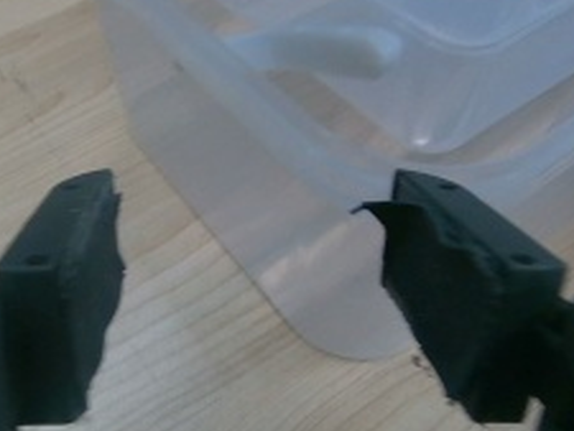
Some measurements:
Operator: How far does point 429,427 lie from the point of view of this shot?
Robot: 0.191 m.
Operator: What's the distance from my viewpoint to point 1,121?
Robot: 0.263 m.
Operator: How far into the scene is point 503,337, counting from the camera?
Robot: 0.082 m.
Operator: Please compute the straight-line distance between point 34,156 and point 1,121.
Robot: 0.034 m.
